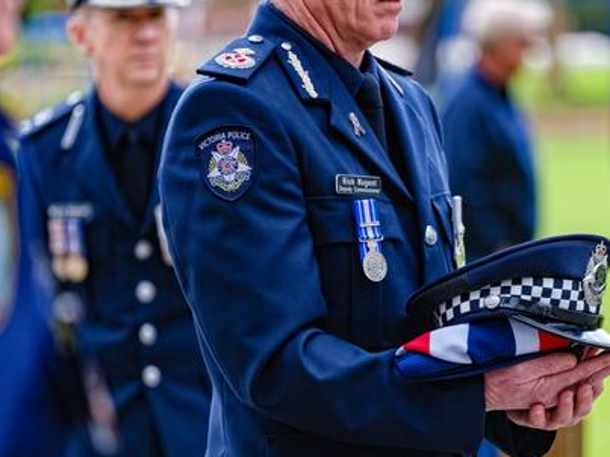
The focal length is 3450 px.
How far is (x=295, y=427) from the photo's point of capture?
6.19 m

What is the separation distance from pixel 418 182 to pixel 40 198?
369cm

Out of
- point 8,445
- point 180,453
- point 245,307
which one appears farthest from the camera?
point 180,453

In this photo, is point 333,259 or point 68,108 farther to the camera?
point 68,108

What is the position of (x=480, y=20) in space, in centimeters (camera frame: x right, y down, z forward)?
(110, -130, 2152)

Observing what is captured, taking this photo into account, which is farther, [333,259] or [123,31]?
[123,31]

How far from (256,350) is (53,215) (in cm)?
438

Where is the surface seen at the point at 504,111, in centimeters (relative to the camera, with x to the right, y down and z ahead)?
(119, -70, 2061)

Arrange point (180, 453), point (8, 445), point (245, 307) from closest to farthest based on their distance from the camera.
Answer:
point (8, 445) < point (245, 307) < point (180, 453)

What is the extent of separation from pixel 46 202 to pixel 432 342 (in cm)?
442

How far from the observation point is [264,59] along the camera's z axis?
6514 mm

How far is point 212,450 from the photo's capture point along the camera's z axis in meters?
6.82

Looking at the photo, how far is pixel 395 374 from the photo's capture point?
5986 millimetres

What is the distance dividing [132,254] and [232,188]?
4055 mm

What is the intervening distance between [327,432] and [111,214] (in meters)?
4.20

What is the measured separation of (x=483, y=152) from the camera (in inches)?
798

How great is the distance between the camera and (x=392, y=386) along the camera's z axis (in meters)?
5.98

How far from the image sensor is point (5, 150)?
11.7ft

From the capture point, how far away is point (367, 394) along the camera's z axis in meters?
5.96

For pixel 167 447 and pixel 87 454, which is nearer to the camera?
pixel 87 454

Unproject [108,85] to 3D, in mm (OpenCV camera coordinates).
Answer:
(-600, -436, 10537)

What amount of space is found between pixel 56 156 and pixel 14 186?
6880 mm

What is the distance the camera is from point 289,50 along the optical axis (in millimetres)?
6642
